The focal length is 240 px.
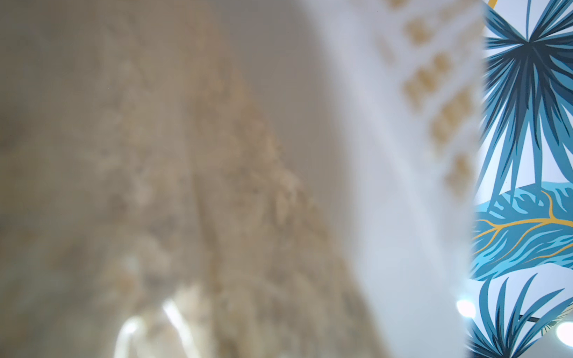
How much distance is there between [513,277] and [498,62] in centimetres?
45.5

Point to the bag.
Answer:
[157, 160]

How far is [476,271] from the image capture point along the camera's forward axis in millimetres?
594

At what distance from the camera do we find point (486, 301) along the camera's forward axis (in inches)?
24.02

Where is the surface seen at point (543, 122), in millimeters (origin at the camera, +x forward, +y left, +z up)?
(518, -513, 104)

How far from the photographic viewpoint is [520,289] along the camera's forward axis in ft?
1.966

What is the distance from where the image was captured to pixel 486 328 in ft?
2.053

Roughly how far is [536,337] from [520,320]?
6.2cm

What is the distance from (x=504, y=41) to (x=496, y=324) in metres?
0.610

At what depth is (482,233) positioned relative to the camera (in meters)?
0.572

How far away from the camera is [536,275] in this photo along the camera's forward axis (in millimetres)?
590

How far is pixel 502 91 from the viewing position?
1.672ft

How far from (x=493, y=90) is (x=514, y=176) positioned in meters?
0.178

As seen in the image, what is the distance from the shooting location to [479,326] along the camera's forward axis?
2.053 feet

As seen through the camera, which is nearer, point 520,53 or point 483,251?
point 520,53

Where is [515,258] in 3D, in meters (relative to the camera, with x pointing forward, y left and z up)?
(0.582, -0.526, -0.172)
